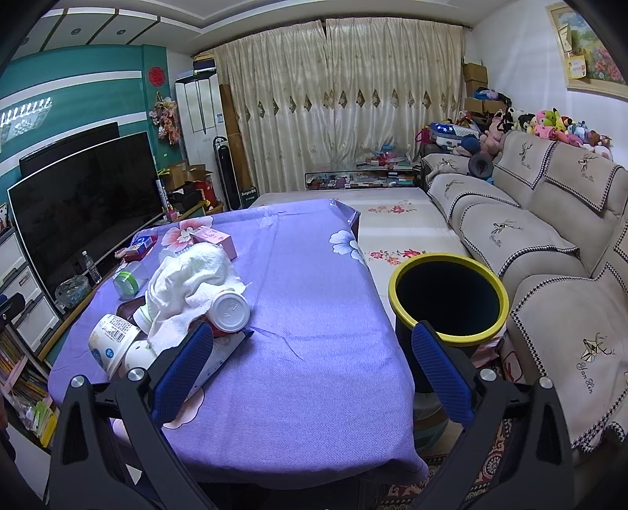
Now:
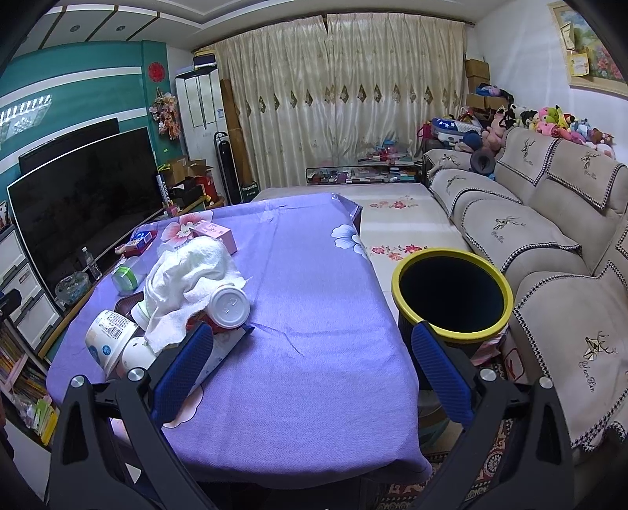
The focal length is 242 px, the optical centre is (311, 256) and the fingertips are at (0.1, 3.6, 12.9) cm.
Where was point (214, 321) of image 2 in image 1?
[215, 325]
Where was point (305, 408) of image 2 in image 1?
[305, 408]
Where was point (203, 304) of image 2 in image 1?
[205, 309]
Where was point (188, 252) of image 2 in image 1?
[190, 258]
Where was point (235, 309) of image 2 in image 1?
[235, 313]
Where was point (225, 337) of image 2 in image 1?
[226, 341]
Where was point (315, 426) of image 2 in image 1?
[314, 426]
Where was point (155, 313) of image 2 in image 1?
[157, 317]
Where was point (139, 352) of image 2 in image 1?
[142, 355]
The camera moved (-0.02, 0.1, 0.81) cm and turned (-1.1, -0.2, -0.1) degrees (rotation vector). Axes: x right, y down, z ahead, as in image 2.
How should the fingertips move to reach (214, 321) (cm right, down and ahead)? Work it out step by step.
Same point in image 1: (215, 325)
Lens distortion: small
Corrected for the turn = (215, 325) rotated by (1.1, 0.2, 0.1) degrees = (216, 320)
Parallax in x = 216 - 214 = 2 px, too small to triangulate
Depth ≈ 22.8 cm
Right of the camera ≈ -9.9 cm
Down from the camera ≈ 6.6 cm
From the fingertips = (right, down, depth) - fingertips = (-9.9, 6.6, 22.8) - (0.1, 3.6, 12.9) = (-10.0, 3.0, 9.9) cm
Is that point where the fingertips would close? no
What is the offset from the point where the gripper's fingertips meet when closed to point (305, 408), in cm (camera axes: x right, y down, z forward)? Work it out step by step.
Same point in image 1: (305, 408)
Lens distortion: too large to triangulate
Depth ≈ 19.5 cm
Right of the camera ≈ -0.5 cm
Down from the camera ≈ 14.3 cm
From the fingertips = (right, down, depth) - fingertips = (-0.5, 14.3, 19.5) - (0.1, 3.6, 12.9) = (-0.6, 10.7, 6.6) cm
Is that point where the fingertips would close? no
